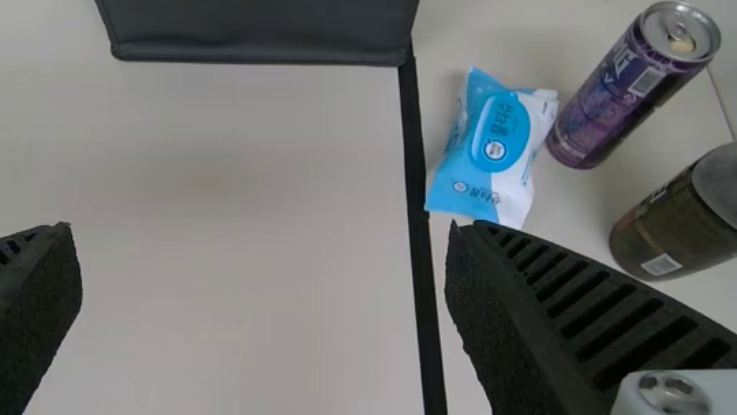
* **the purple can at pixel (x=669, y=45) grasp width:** 0.053 metres
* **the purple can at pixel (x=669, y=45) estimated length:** 0.156 metres
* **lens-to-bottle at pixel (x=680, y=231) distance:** 0.379 metres
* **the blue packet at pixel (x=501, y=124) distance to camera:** 0.446 metres
